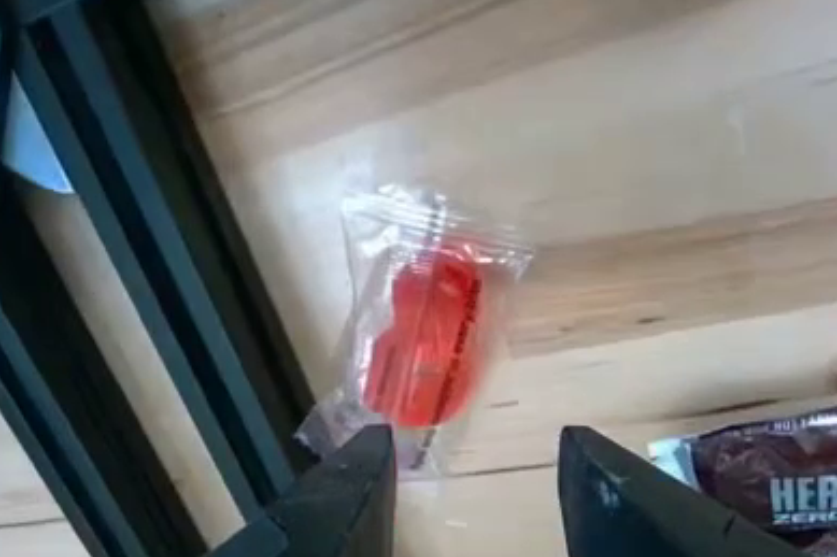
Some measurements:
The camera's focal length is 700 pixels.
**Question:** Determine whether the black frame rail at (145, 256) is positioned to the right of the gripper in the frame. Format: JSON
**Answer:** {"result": false}

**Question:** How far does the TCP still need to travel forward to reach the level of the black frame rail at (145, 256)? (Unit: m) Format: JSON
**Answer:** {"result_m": 0.047}

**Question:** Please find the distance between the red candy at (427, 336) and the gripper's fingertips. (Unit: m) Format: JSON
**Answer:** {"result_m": 0.044}

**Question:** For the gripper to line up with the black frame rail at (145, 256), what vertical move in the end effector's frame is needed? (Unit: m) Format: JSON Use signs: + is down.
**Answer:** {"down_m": -0.022}

